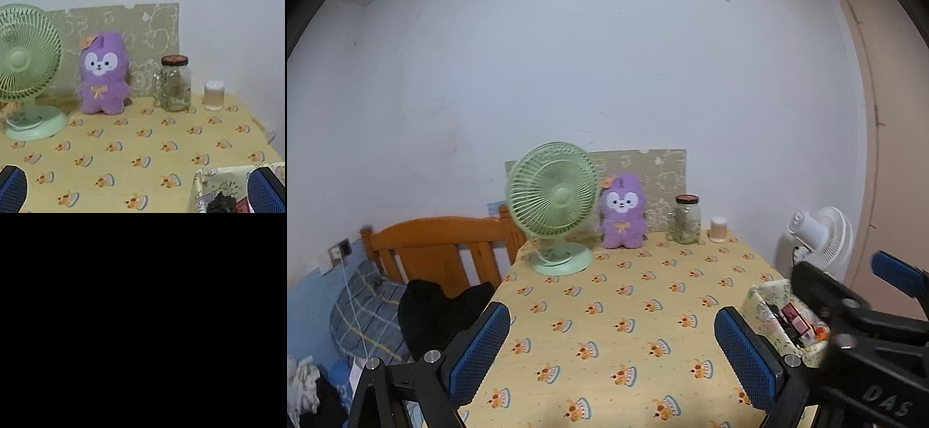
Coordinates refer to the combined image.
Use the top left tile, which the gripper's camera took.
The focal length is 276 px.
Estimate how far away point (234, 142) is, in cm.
56.4
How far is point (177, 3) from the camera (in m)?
0.743
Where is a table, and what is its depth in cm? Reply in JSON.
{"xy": [121, 142], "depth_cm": 60.3}
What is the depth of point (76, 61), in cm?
80.7
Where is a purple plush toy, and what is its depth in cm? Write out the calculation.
Location: (104, 75)
Endpoints: (104, 32), (104, 113)
Size in the image = 113 − 32 = 81 px
Real size ≈ 22.5 cm
Depth = focal length × real size ÷ size in the image = 276 × 22.5 ÷ 81 = 76.7 cm
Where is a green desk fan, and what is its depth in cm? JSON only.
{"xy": [16, 64], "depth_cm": 51.3}
